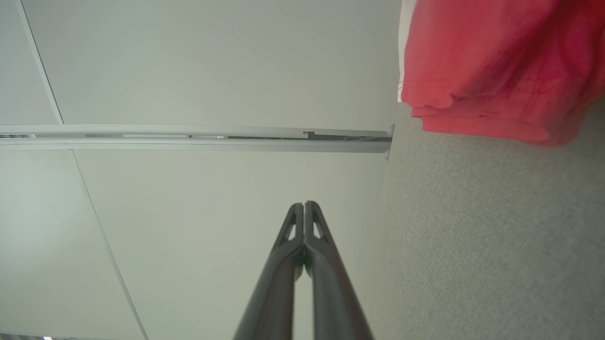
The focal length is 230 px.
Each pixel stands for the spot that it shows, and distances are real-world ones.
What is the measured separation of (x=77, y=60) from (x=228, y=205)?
60.3cm

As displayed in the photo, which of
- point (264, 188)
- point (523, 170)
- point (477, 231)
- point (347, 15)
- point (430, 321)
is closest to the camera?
point (523, 170)

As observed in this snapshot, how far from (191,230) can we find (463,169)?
2.785 feet

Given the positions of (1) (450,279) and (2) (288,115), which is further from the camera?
(2) (288,115)

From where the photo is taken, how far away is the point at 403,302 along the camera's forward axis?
0.30 meters

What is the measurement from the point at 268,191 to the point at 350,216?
289mm

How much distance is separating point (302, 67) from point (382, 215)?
0.47 m

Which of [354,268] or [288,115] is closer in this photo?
[288,115]

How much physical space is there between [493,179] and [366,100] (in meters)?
0.57

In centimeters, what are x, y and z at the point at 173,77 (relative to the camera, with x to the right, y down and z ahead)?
(-36.8, -32.0, 66.0)

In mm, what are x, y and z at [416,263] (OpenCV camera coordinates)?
(135, 88, 276)

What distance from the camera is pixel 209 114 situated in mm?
696

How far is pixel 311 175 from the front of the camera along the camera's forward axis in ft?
2.47

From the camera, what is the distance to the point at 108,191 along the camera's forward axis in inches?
31.19

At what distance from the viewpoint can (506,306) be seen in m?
0.15

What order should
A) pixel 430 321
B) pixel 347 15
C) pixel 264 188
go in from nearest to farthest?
pixel 430 321 < pixel 347 15 < pixel 264 188

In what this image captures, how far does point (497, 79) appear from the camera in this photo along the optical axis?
104mm

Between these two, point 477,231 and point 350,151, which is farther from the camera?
point 350,151

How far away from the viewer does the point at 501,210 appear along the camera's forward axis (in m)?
0.16

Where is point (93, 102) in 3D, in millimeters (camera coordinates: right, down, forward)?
(-632, -262, 686)

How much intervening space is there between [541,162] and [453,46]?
0.09 meters

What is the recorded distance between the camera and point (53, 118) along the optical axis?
70.3 centimetres

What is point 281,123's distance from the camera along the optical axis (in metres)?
0.70
